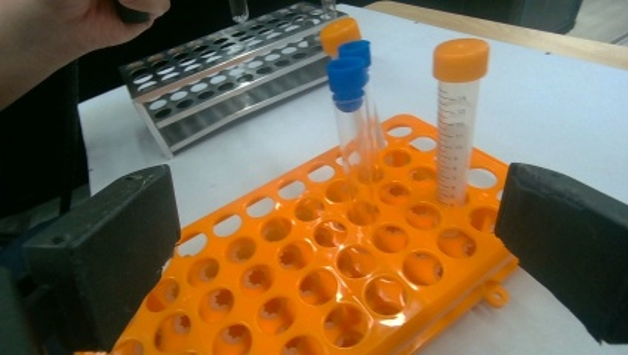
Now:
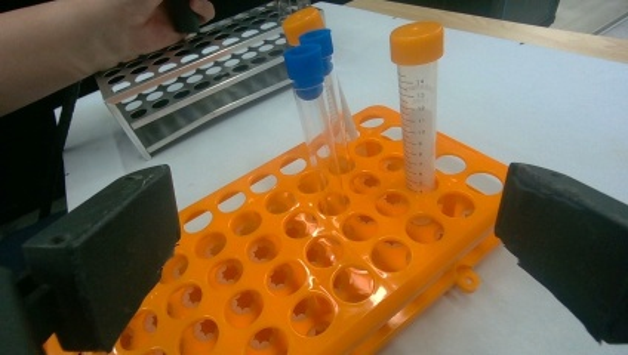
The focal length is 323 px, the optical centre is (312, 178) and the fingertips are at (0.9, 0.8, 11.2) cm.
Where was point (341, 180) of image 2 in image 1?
[371, 190]
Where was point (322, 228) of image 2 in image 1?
[352, 238]
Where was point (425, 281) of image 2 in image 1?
[457, 296]
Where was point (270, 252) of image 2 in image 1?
[299, 259]
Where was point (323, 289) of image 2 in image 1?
[357, 300]
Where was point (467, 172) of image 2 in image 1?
[498, 187]
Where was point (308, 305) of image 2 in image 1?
[337, 314]
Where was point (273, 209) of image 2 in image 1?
[302, 216]
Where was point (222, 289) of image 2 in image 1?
[254, 294]
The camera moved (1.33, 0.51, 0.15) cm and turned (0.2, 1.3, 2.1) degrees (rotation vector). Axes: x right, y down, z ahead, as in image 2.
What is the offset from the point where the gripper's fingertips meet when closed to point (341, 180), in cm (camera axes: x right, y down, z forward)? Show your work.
In image 1: (371, 190)
Lens distortion: small
With the camera's turn undone = (371, 190) rotated by (-0.2, -1.3, -2.1) degrees = (364, 189)
Shift in x = 364 - 341 = 23 px
Pixels from centre = 364 - 312 = 52 px
Depth = (focal length × move right - pixels from centre × move ahead) / shift = (323 × 1.33 - 52 × 0.15) / 23 = (429.59 - 7.8) / 23 = 421.79 / 23 = 18.3 cm
Right of the camera = (x - centre x) × depth / focal length = (341 - 312) × 18.3 / 323 = 1.6 cm
Down from the camera = (y - centre y) × depth / focal length = (180 - 178) × 18.3 / 323 = 0.1 cm
From the fingertips = (right, down, depth) - fingertips = (1.6, 0.1, 18.3) - (0.9, 0.8, 11.2) = (0.7, -0.7, 7.1) cm
Between the fingers? no
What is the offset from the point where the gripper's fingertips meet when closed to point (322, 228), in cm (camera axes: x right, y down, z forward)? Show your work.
In image 1: (352, 238)
Lens distortion: small
With the camera's turn undone = (352, 238) rotated by (-0.2, -1.3, -2.1) degrees = (347, 238)
Shift in x = 347 - 322 = 25 px
Pixels from centre = 347 - 312 = 35 px
Depth = (focal length × move right - pixels from centre × move ahead) / shift = (323 × 1.33 - 35 × 0.15) / 25 = (429.59 - 5.25) / 25 = 424.34 / 25 = 17.0 cm
Right of the camera = (x - centre x) × depth / focal length = (322 - 312) × 17.0 / 323 = 0.5 cm
Down from the camera = (y - centre y) × depth / focal length = (228 - 178) × 17.0 / 323 = 2.6 cm
From the fingertips = (right, down, depth) - fingertips = (0.5, 2.6, 17.0) - (0.9, 0.8, 11.2) = (-0.4, 1.8, 5.8) cm
Between the fingers? no
